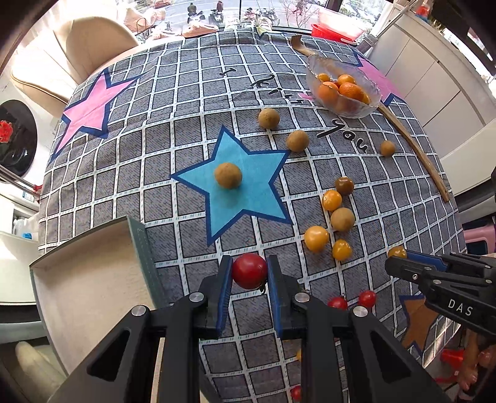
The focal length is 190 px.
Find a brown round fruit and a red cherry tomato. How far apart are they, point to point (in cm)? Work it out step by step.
Brown round fruit: at (298, 140), depth ≈ 19.9 cm
Red cherry tomato: at (248, 267), depth ≈ 10.9 cm
Offset in the image plane ≈ 12.5 cm
Depth offset = 19.9 − 10.9 = 9.0 cm
Distance = √(offset in the image plane² + depth offset²) = √(12.5² + 9.0²) = 15.4 cm
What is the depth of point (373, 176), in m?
0.215
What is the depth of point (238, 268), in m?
0.111
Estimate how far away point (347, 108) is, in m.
0.209
